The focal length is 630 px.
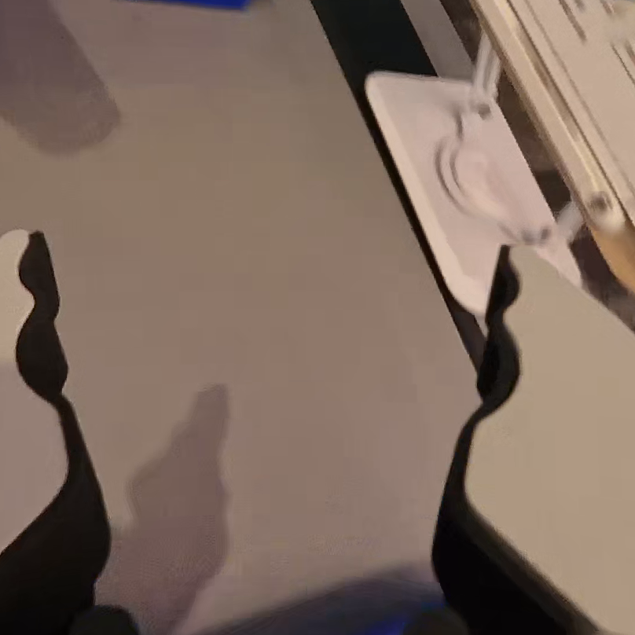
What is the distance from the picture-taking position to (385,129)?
520mm

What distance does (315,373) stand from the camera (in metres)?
0.40

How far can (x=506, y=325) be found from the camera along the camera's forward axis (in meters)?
0.10

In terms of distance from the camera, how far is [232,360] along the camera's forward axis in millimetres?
372
